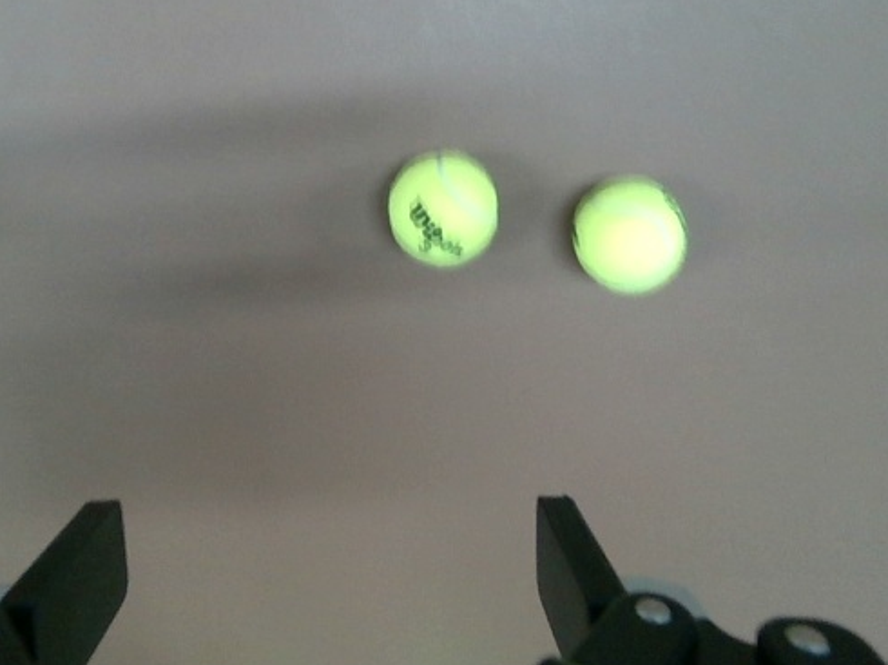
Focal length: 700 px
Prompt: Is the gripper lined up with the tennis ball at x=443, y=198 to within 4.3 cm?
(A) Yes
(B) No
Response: B

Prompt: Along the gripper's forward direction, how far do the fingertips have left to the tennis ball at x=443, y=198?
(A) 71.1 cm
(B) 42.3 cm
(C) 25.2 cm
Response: C

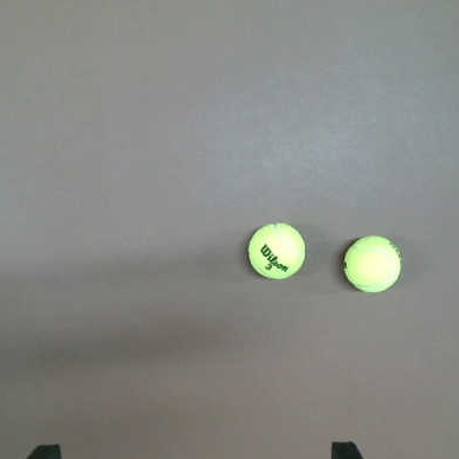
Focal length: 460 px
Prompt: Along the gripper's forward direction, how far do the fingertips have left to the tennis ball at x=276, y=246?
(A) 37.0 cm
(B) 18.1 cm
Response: A

